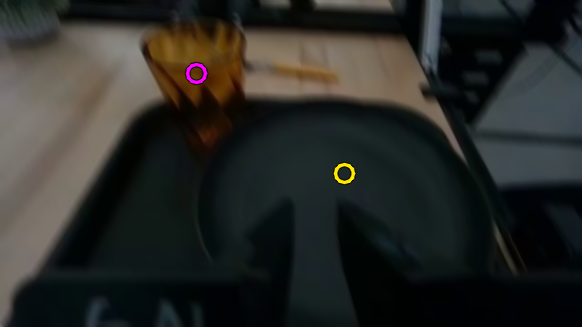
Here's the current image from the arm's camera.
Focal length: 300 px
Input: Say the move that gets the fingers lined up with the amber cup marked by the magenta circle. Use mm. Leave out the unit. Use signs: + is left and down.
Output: 88, -45
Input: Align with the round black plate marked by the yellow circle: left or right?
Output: right
